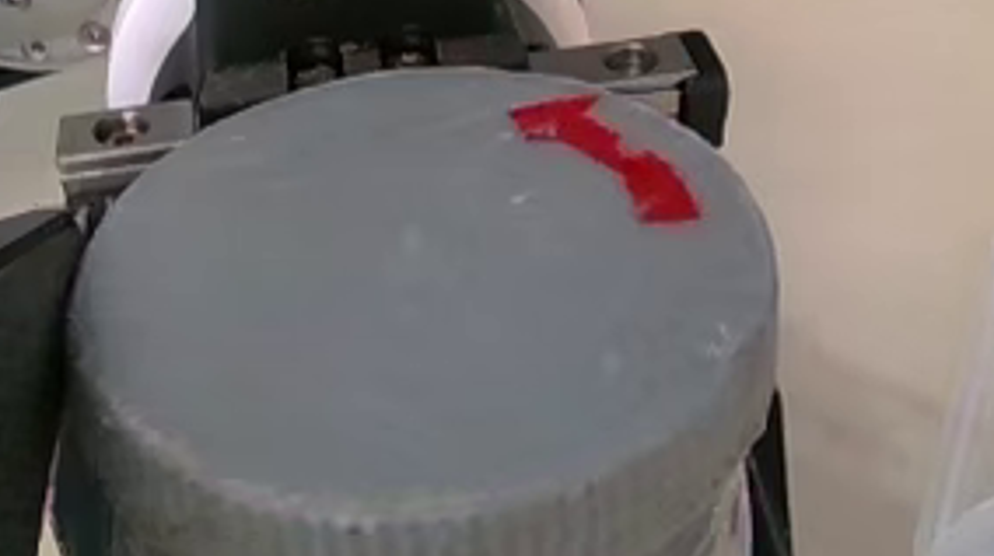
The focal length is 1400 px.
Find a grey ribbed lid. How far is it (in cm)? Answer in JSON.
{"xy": [404, 368], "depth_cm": 8.5}
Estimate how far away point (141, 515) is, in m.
0.085
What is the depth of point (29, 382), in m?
0.086
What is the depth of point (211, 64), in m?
0.150
